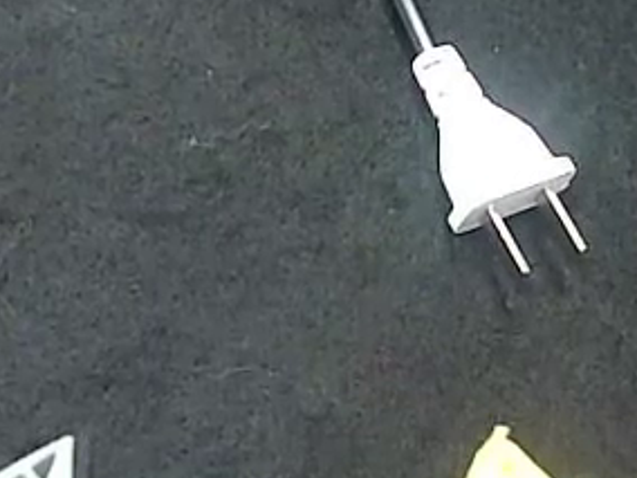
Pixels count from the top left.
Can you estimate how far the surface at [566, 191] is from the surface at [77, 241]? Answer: 10.1cm
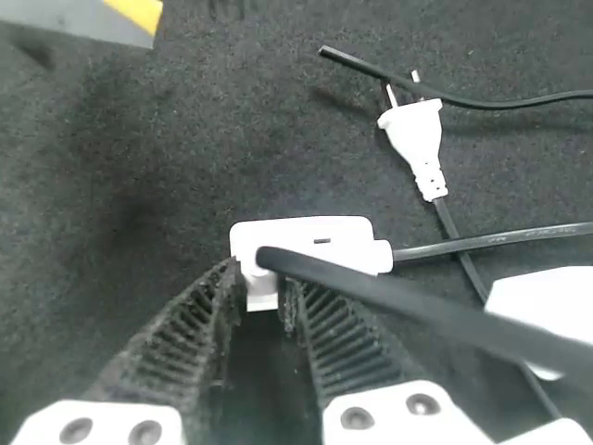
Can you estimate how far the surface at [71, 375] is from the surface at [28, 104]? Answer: 10.3cm
